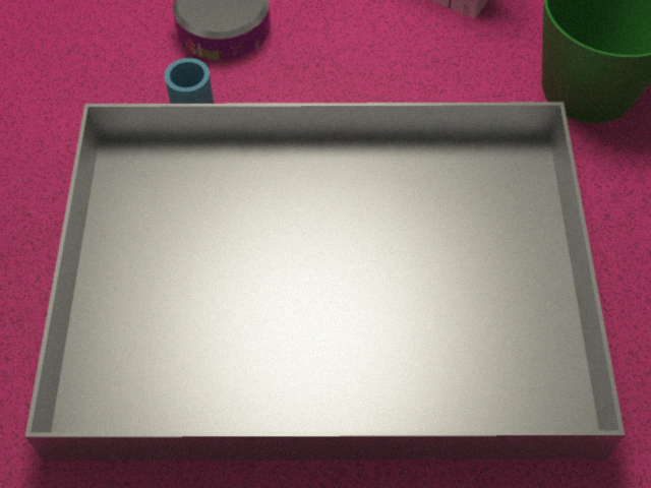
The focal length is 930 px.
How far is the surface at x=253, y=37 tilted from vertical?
0°
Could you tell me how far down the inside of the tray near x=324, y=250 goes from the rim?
4 centimeters
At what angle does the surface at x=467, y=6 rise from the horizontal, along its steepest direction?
90°
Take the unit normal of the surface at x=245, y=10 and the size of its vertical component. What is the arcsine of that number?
90°
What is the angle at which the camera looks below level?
57°
